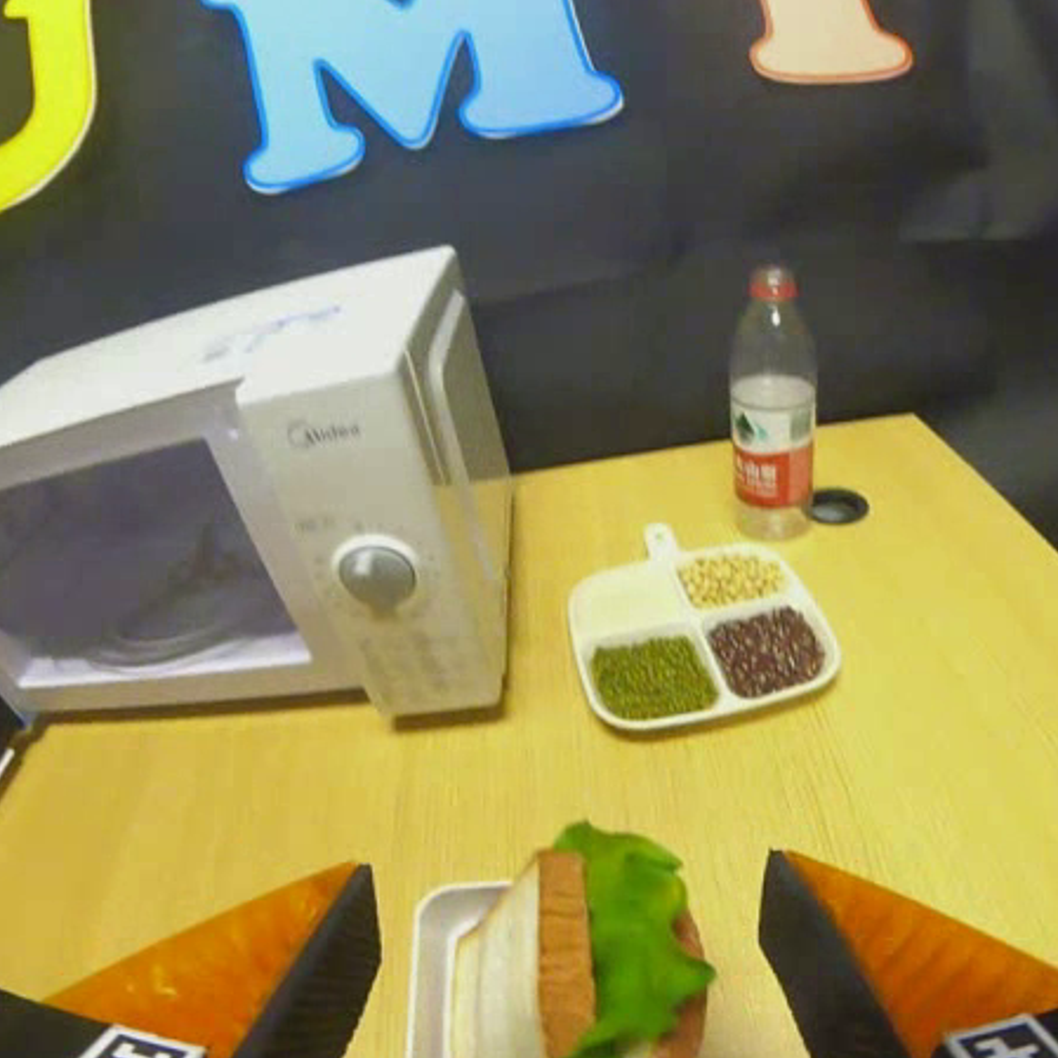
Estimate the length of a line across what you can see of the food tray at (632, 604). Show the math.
Real span ≈ 15.3 cm
Edge pixels: (576, 649), (807, 591)
Span in pixels = sqrt((807 - 576)^2 + (649 - 591)^2) = 238 px
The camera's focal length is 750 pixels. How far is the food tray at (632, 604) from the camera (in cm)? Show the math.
Depth = focal length * real span / span in pixels = 750 * 15.3 / 238 = 48.2 cm
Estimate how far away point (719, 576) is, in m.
0.50
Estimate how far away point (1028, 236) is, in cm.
56.7
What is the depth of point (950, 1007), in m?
0.08
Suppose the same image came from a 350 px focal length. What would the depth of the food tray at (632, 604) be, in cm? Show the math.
Depth = focal length * real span / span in pixels = 350 * 15.3 / 238 = 22.5 cm
